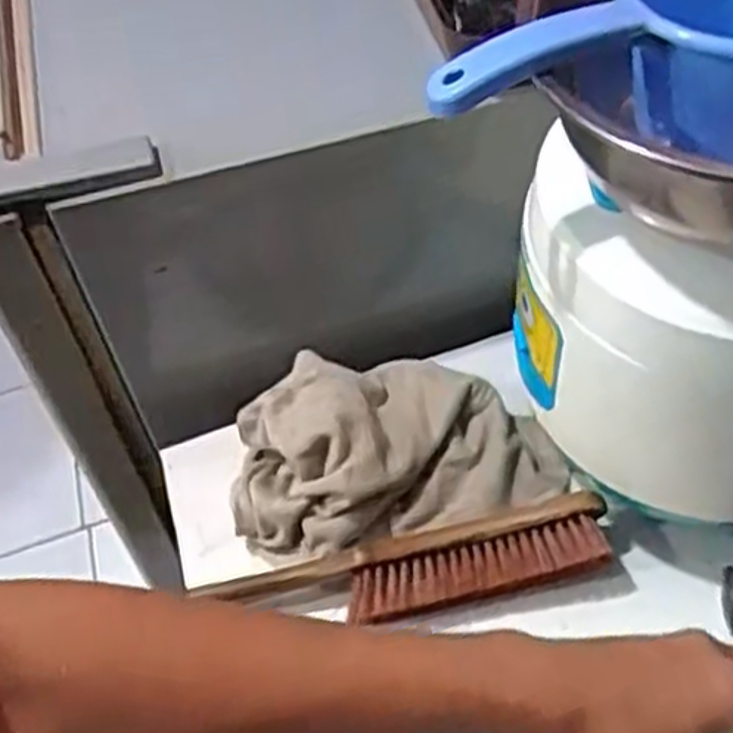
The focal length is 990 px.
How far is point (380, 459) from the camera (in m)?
0.569
